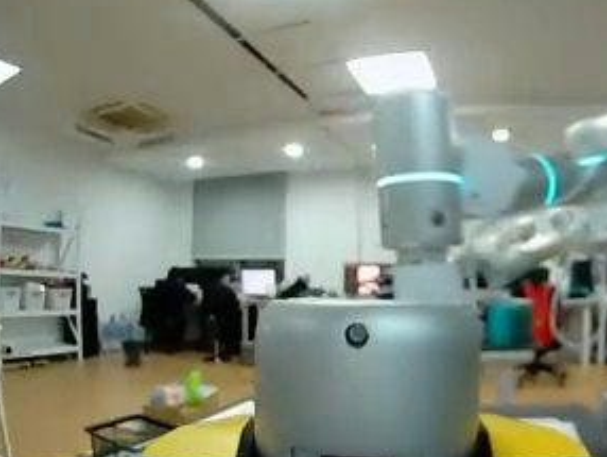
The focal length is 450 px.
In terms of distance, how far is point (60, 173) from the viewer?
478.5 cm

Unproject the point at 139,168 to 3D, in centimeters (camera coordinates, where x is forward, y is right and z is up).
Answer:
(574.6, -223.1, 78.2)

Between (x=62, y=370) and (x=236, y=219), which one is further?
(x=236, y=219)

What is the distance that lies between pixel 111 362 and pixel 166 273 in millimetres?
1774

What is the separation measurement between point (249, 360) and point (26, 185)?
3.243 metres

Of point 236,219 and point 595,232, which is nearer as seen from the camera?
point 595,232

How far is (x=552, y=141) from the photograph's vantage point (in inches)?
169.44

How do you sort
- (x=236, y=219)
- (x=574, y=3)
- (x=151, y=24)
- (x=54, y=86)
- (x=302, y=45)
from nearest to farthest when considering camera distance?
1. (x=574, y=3)
2. (x=151, y=24)
3. (x=302, y=45)
4. (x=54, y=86)
5. (x=236, y=219)

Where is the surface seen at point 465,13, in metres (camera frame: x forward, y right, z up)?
(2.463, 0.978, 1.360)

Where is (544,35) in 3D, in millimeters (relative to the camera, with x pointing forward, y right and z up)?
(2546, 1600, 1342)

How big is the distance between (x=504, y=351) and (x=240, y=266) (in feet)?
15.372

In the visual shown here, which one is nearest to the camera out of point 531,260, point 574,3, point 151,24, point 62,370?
point 531,260

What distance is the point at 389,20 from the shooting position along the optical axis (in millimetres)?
2638

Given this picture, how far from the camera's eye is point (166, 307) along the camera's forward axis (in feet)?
18.273

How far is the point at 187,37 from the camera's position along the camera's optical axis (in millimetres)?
2883

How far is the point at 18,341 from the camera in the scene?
4012 mm

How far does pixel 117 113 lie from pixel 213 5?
215.7 cm

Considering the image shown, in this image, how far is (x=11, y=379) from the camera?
3.336 m

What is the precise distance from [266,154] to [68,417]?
12.012ft

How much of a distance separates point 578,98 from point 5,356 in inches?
235.98

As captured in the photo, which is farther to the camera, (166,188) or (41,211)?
(166,188)

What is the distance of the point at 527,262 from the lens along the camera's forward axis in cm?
155.8

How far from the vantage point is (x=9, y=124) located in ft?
13.760
